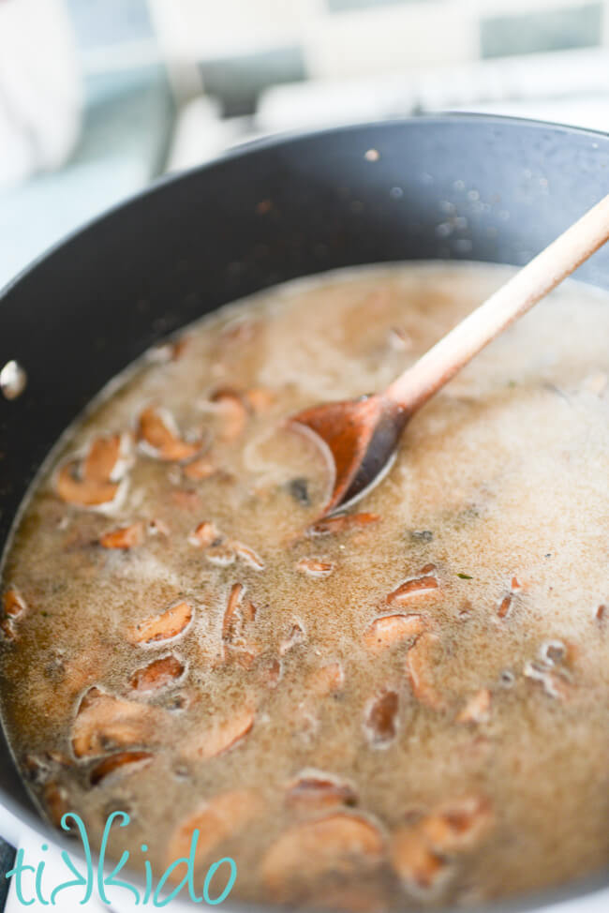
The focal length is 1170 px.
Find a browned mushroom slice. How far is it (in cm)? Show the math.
Position in the image: (321, 852)
Endpoints: (261, 873), (379, 832)
Apparent span = √((379 − 261)² + (873 − 832)²) = 125 px
Real span ≈ 4.2 cm
Depth = focal length × real span ÷ apparent span = 1170 × 4.2 ÷ 125 = 39.3 cm
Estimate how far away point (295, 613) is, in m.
0.461
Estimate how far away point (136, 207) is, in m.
0.537
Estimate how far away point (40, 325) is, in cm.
51.6
